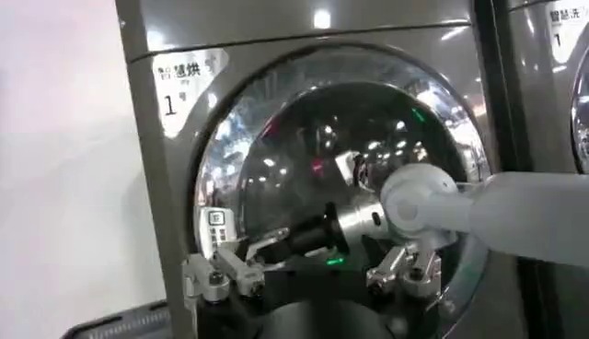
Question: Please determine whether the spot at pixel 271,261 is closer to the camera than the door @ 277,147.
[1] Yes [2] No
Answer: 1

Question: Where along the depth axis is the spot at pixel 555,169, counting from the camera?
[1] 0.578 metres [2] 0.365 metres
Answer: 1

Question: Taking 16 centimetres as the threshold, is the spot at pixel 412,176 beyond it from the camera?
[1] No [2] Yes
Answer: 2

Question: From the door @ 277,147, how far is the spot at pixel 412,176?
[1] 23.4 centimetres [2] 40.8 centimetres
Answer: 1

